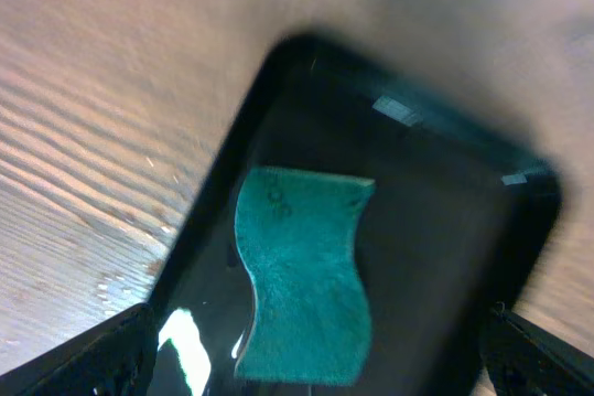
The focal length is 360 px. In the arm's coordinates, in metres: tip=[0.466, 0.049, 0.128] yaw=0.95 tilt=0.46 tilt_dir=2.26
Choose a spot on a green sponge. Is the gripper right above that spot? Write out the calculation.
Green sponge: pixel (299, 206)
Where the gripper would land: (294, 257)
Error right in the image ≈ 0.002 m
Error up in the image ≈ 0.028 m
Image right, in the arm's axes = (cos(yaw), sin(yaw)) = (cos(0.95), sin(0.95)) = (0.582, 0.813)
Image up, in the arm's axes = (-sin(yaw), cos(yaw)) = (-0.813, 0.582)
Move = error right × image right + error up × image up = 0.002 × (0.582, 0.813) + 0.028 × (-0.813, 0.582) = (-0.022, 0.018) m
Target = tip + move = (0.466, 0.049) + (-0.022, 0.018) = (0.444, 0.067) m
Length of the move = √((-0.022)² + 0.018²) = 0.028 m
Lined up (within 0.02 m)? 0.028 ≥ 0.02, so no
